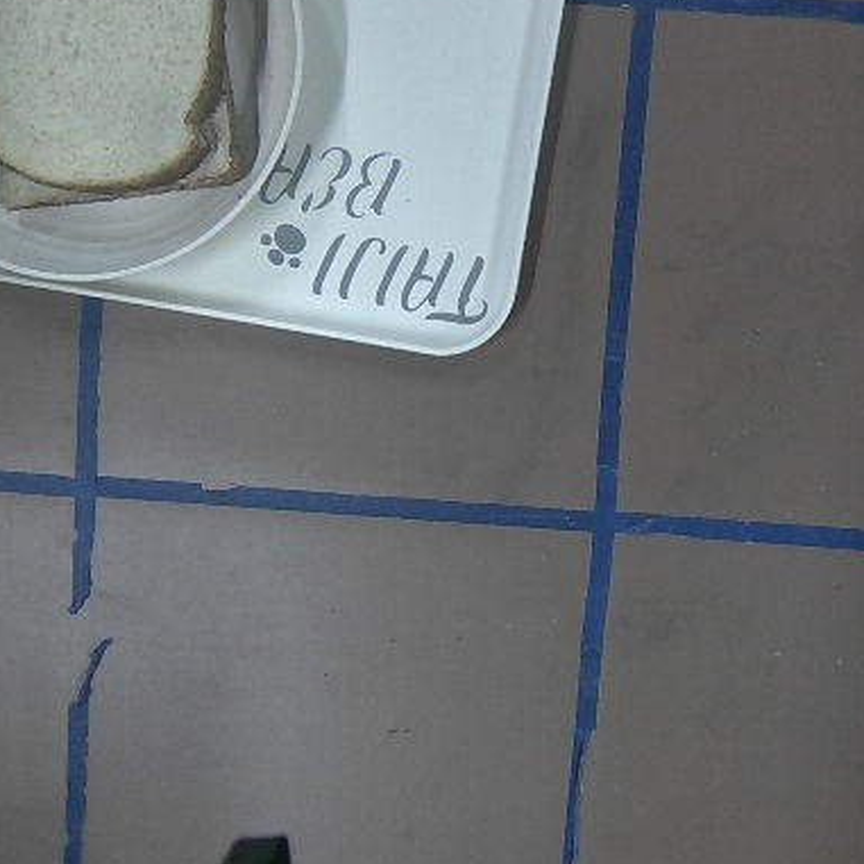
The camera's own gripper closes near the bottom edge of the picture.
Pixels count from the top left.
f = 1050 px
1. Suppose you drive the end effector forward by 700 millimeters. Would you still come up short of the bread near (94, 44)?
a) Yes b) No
b
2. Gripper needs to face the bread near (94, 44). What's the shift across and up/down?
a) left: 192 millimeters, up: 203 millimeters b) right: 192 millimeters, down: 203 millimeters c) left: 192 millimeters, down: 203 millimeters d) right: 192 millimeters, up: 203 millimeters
a
